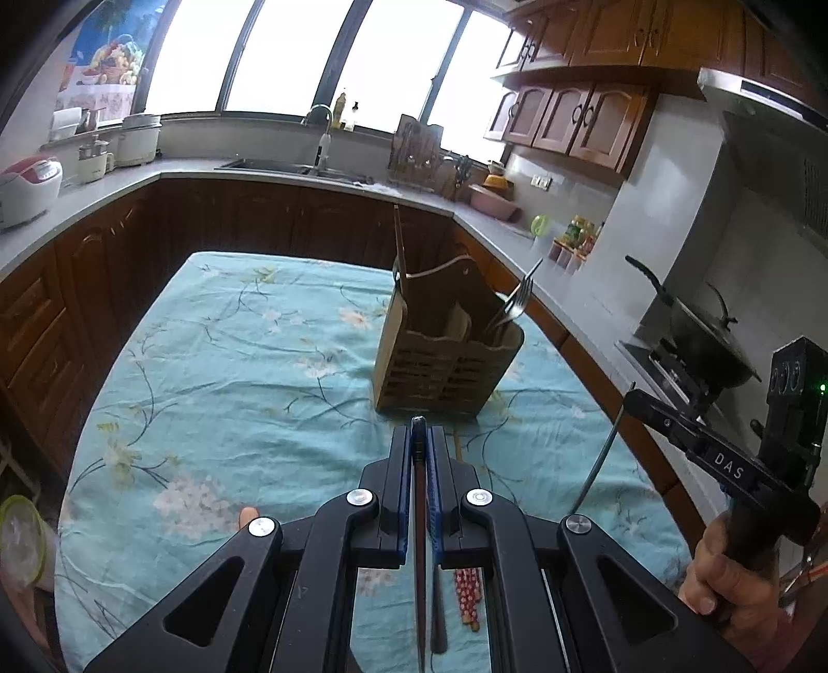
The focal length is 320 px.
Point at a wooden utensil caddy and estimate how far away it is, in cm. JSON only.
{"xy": [432, 363], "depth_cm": 34.8}
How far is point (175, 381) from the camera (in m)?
0.29
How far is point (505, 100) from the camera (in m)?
1.44
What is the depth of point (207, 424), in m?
0.27
